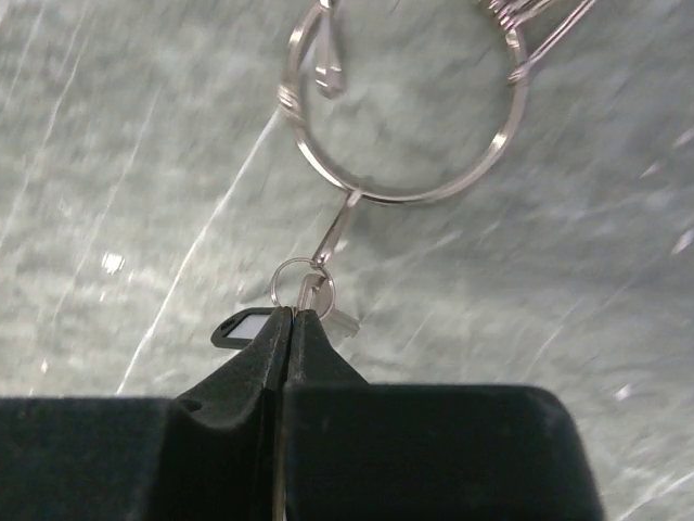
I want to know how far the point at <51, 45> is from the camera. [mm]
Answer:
169 mm.
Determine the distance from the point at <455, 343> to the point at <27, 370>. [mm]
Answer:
200 mm.
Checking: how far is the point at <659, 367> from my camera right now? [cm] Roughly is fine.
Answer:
20 cm.
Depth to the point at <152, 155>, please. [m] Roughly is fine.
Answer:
0.18 m.
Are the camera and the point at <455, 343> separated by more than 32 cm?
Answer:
Nope.
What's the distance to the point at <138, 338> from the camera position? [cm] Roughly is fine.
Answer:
21 cm.
